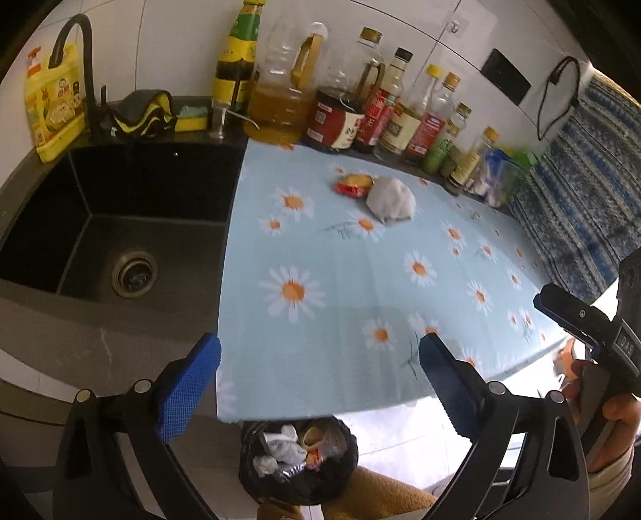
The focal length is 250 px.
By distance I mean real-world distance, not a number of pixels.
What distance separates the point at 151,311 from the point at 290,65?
48.1 centimetres

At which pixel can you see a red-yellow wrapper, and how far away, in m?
(353,185), 0.364 m

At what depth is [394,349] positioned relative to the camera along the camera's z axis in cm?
24.8

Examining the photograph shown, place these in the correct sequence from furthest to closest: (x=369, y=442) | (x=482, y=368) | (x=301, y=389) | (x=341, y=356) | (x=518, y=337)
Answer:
1. (x=369, y=442)
2. (x=518, y=337)
3. (x=482, y=368)
4. (x=341, y=356)
5. (x=301, y=389)

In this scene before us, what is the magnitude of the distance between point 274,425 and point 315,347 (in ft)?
1.300

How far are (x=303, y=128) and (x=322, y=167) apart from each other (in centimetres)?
10.0

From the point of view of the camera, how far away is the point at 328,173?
0.398 metres

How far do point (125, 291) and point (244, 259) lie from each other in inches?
12.22

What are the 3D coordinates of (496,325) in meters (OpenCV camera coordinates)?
(0.286, 0.094, 0.324)

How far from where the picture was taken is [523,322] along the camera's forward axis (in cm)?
36.0

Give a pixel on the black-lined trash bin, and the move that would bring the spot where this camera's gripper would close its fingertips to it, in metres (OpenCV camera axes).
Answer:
(298, 464), offset (-0.054, 0.428, 0.315)

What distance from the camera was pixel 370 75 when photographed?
0.324 meters

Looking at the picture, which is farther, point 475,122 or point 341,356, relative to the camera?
point 475,122

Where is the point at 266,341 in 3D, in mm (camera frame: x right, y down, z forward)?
(-50, 67, 213)

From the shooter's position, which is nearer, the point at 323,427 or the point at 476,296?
the point at 476,296

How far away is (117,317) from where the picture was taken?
32.4cm

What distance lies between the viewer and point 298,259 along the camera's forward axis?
27.5cm

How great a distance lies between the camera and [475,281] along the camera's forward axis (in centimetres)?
36.7

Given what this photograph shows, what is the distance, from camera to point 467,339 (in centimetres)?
28.8

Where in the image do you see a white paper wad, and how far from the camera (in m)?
[391,199], 0.334 m
